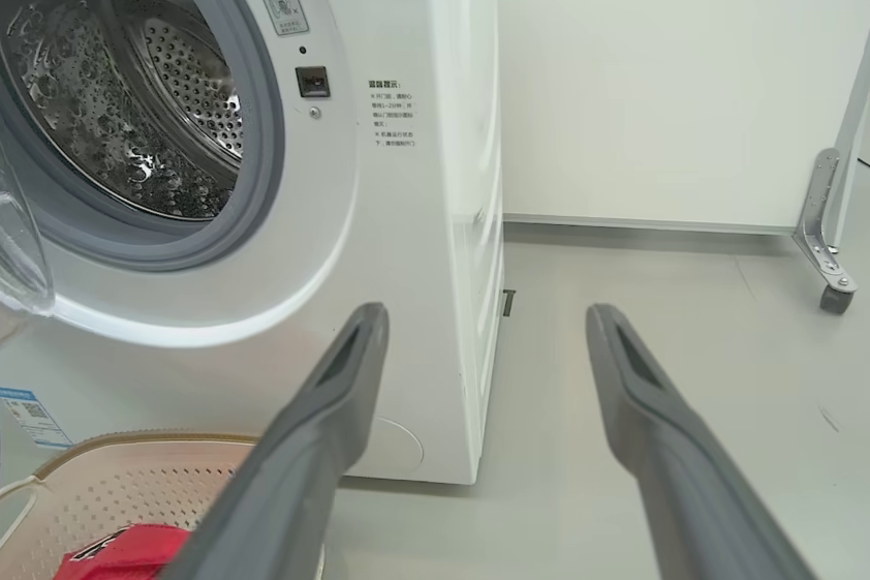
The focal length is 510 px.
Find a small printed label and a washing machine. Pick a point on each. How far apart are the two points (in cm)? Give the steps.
Small printed label: at (391, 98), depth ≈ 33.1 cm
Washing machine: at (230, 7), depth ≈ 32.6 cm
Difference across the image ≈ 12.0 cm
Depth difference = 33.1 − 32.6 = 0.5 cm
Distance = √(difference across the image² + depth difference²) = √(12.0² + 0.5²) = 12.0 cm
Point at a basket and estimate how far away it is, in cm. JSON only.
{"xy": [129, 478], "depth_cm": 51.0}
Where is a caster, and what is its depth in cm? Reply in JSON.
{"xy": [836, 300], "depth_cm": 82.2}
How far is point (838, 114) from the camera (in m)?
0.813
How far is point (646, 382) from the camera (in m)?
0.084
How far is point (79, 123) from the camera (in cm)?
59.8
